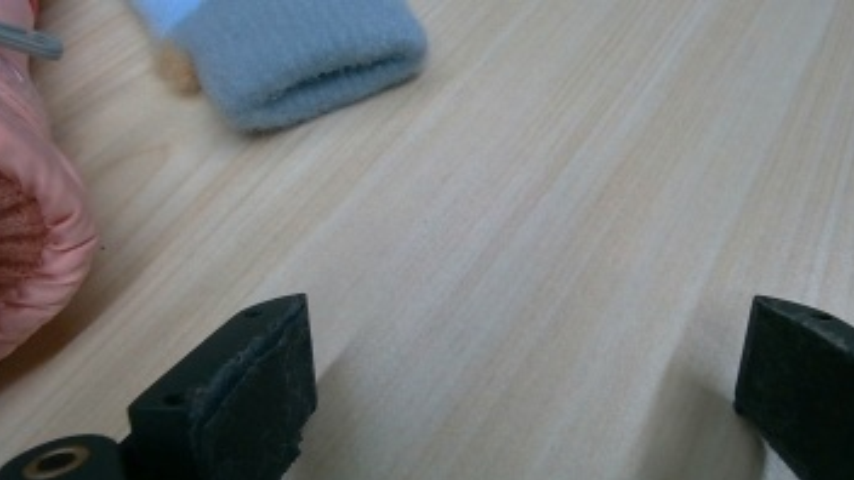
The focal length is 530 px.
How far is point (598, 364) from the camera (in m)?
0.11
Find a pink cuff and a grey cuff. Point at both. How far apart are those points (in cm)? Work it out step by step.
Pink cuff: pixel (15, 231), depth ≈ 9.1 cm
Grey cuff: pixel (297, 54), depth ≈ 12.5 cm
Gap in the image plane ≈ 5.9 cm
Depth gap = 12.5 − 9.1 = 3.4 cm
Total distance = √(gap in the image plane² + depth gap²) = √(5.9² + 3.4²) = 6.8 cm
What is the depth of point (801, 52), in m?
0.15
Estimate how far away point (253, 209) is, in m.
0.12
